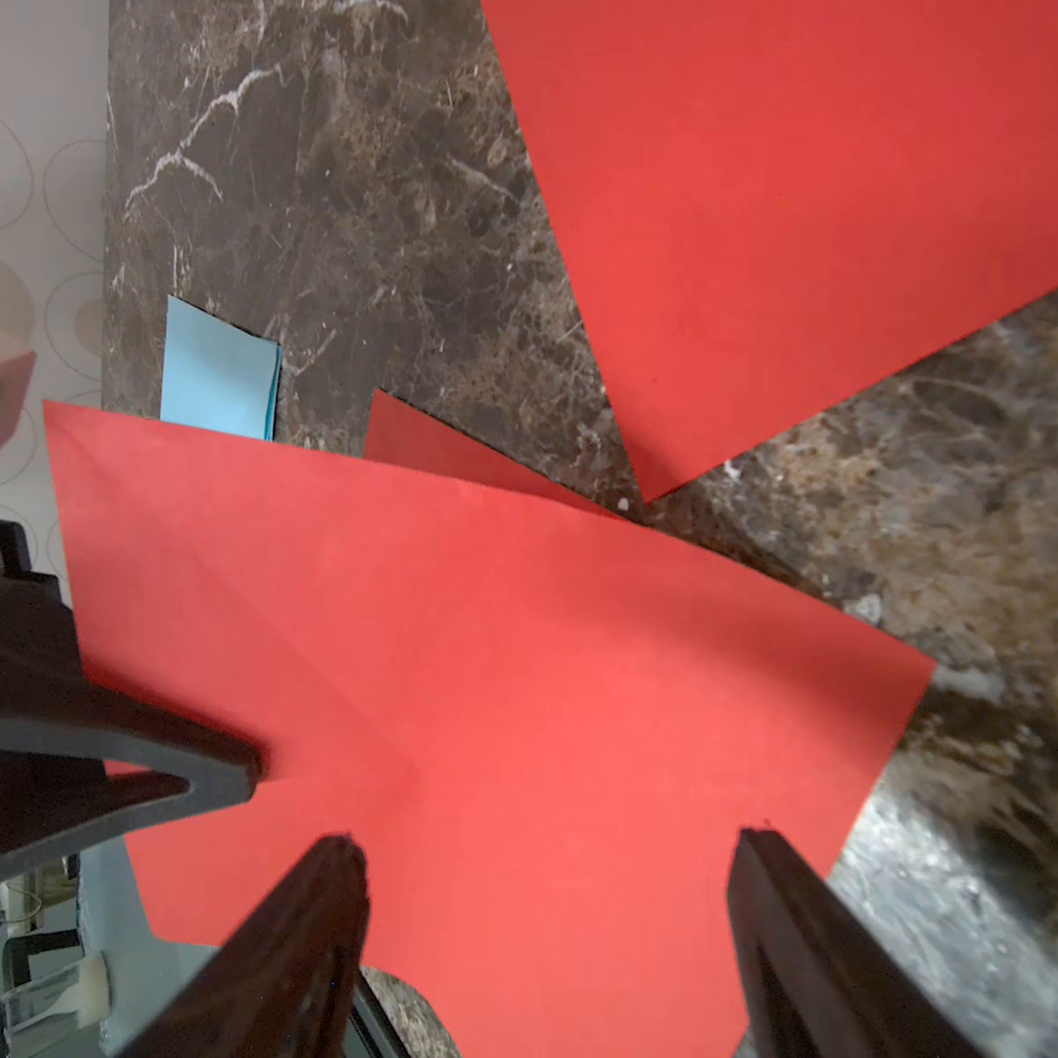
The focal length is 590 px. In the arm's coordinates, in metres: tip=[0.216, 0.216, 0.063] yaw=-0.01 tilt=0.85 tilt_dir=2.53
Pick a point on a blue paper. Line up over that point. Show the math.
Blue paper: at (218, 361)
Spot straight below the gripper: (710, 762)
Offset right in the picture: about -0.309 m
Offset up in the picture: about 0.133 m
Picture right, in the arm's axes = (cos(yaw), sin(yaw)) = (cos(-0.01), sin(-0.01)) = (1.000, -0.010)
Picture up, in the arm's axes = (-sin(yaw), cos(yaw)) = (0.010, 1.000)
Move = offset right * picture right + offset up * picture up = -0.309 * (1.000, -0.010) + 0.133 * (0.010, 1.000) = (-0.308, 0.136) m
New position = tip + move = (0.216, 0.216) + (-0.308, 0.136) = (-0.092, 0.352) m
Length of the move = sqrt((-0.308)^2 + 0.136^2) = 0.337 m
Lined up already (within 0.02 m)? 0.337 >= 0.02, so no
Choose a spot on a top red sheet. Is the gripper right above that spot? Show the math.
Top red sheet: at (823, 178)
Spot straight below the gripper: (710, 762)
Offset right in the picture: about 0.023 m
Offset up in the picture: about 0.114 m
Picture right, in the arm's axes = (cos(yaw), sin(yaw)) = (cos(-0.01), sin(-0.01)) = (1.000, -0.010)
Picture up, in the arm's axes = (-sin(yaw), cos(yaw)) = (0.010, 1.000)
Move = offset right * picture right + offset up * picture up = 0.023 * (1.000, -0.010) + 0.114 * (0.010, 1.000) = (0.024, 0.114) m
New position = tip + move = (0.216, 0.216) + (0.024, 0.114) = (0.240, 0.330) m
Length of the move = sqrt(0.024^2 + 0.114^2) = 0.116 m
Lined up (within 0.02 m)? 0.116 >= 0.02, so no
